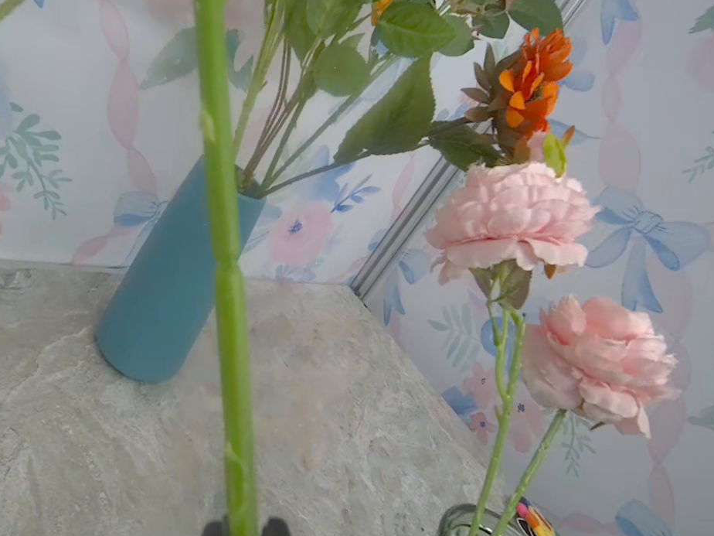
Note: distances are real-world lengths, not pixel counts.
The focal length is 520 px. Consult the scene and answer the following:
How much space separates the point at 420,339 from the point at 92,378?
2.195 feet

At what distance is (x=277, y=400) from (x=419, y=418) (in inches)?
10.30

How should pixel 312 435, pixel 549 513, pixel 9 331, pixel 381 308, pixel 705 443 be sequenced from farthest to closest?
pixel 381 308 > pixel 549 513 > pixel 705 443 > pixel 312 435 > pixel 9 331

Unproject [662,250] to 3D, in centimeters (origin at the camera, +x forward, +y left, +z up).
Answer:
(83.0, -40.7, 2.4)

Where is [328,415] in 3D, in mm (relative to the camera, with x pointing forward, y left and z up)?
(666, 41, -174)

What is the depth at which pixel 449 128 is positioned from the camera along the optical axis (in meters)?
0.385

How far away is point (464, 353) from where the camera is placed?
977mm

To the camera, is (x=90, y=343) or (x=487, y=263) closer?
(x=487, y=263)

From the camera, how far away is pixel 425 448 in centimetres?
75.3

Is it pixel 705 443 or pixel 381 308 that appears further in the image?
pixel 381 308

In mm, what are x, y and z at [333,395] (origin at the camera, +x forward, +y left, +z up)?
(704, 38, -158)

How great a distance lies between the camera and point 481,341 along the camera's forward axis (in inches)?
37.97

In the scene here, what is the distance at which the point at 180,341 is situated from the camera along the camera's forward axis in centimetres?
49.4

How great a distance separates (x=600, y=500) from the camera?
857mm

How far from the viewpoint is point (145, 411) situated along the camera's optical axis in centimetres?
47.8

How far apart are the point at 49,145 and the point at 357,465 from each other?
1.582 feet

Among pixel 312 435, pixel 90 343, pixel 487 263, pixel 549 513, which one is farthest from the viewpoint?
pixel 549 513

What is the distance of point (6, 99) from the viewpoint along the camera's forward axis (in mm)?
424

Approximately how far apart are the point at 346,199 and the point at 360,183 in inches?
1.33

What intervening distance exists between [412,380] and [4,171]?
0.661 meters

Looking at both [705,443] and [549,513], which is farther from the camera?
[549,513]

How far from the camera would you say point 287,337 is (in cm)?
74.0

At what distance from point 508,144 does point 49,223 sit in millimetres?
476
